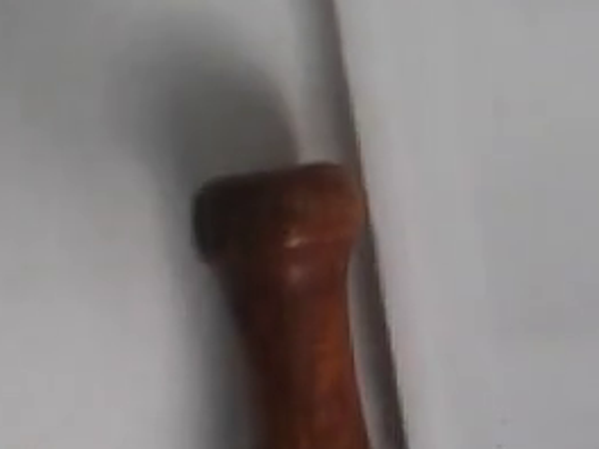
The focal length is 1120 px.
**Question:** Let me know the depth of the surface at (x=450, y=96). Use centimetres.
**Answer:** I'd say 18.3 cm.

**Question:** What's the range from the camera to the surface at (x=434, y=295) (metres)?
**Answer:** It's roughly 0.184 m from the lens.

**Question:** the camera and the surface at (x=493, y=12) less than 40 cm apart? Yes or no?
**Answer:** Yes

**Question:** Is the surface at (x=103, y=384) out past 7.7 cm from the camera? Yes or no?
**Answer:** Yes

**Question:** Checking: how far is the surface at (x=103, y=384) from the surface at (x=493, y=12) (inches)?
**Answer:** 3.4 in

